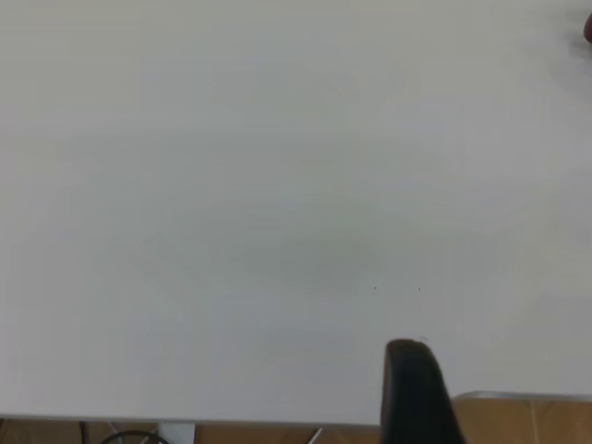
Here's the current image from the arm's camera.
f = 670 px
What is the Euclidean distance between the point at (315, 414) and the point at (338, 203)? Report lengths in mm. roughly 166mm
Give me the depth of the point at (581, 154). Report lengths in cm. roughly 55.2cm
